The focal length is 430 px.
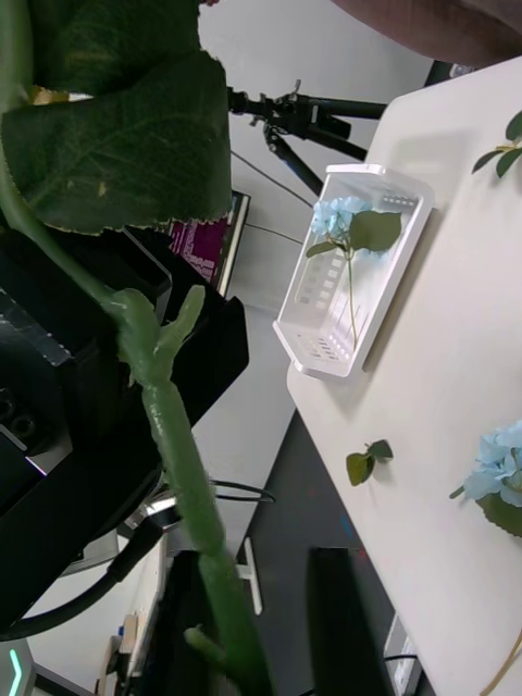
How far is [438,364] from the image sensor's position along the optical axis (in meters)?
0.601

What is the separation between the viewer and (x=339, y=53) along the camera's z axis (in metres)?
2.220

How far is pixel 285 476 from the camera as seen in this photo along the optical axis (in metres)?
2.898

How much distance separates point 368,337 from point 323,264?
0.868ft

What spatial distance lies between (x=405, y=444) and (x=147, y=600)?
2769 mm

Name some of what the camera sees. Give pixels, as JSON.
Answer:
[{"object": "green stem", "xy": [173, 435]}]

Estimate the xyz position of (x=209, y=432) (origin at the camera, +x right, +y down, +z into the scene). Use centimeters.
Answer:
(-30.6, 54.9, 283.7)

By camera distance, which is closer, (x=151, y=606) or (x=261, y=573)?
(x=151, y=606)

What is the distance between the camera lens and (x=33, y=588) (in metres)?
0.092

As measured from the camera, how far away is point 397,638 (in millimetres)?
1486

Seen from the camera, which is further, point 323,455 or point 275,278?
point 275,278

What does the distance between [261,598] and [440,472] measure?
2.706 metres

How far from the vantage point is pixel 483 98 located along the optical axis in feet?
2.093

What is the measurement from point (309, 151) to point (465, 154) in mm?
1835

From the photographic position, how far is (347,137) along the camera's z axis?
1.112 metres

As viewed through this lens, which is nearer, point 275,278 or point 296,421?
point 275,278

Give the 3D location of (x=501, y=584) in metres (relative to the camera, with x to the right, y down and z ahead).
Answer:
(0.252, 0.241, 0.433)

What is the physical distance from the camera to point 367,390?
2.512 feet
